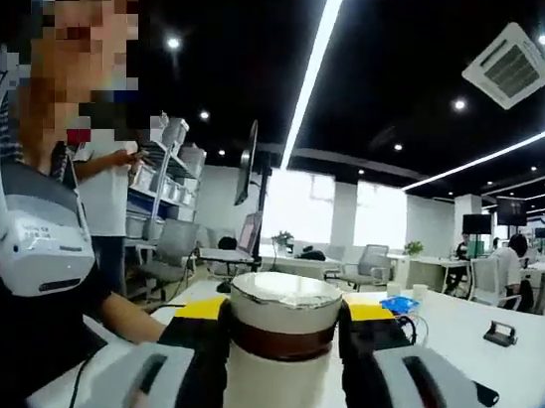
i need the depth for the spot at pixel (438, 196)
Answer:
Somewhere near 465.0 centimeters.
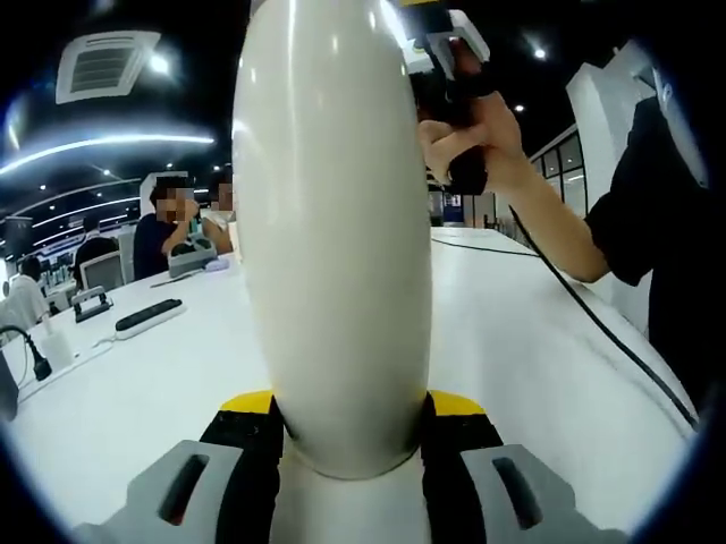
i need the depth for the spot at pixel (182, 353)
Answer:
Somewhere near 17.7 centimeters.
